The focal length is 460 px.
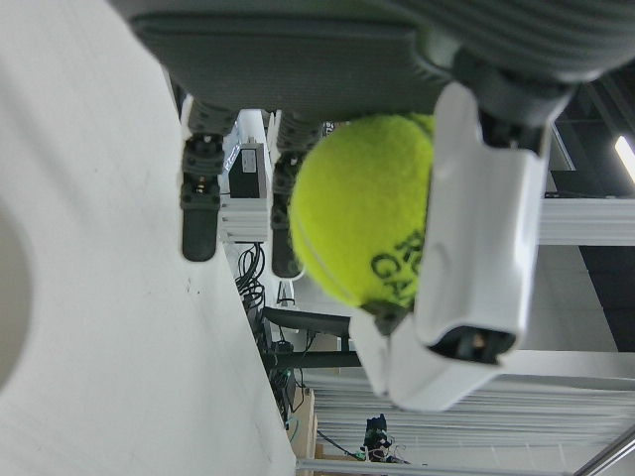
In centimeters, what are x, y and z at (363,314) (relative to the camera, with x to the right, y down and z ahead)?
(1.1, 1.9, 11.2)

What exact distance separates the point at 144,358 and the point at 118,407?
5.5 centimetres

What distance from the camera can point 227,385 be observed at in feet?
2.39

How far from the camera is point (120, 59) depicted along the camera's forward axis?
391 millimetres

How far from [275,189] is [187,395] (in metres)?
0.45

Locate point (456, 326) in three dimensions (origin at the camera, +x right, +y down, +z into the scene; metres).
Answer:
(0.023, 0.015, 0.078)

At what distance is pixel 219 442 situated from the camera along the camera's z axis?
702 mm

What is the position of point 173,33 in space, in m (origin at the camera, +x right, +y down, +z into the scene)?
(-0.027, -0.038, 0.084)

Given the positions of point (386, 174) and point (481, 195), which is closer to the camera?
point (481, 195)

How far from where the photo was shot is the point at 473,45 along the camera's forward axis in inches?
2.57

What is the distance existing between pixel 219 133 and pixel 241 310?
25.04 inches

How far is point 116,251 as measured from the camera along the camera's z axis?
0.40 metres

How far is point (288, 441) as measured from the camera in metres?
1.16

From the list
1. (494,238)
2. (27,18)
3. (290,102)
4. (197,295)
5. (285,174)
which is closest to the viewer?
(494,238)

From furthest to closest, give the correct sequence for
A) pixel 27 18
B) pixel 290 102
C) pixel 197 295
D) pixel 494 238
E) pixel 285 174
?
pixel 197 295 → pixel 27 18 → pixel 285 174 → pixel 290 102 → pixel 494 238

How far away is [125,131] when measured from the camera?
40.3cm

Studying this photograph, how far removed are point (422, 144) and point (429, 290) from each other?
1.65 inches

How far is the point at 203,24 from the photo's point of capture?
0.08m

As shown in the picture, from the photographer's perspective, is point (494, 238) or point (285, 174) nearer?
point (494, 238)

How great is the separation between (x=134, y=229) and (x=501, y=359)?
0.40 m

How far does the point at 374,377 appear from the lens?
0.352 ft

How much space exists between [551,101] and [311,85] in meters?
0.05
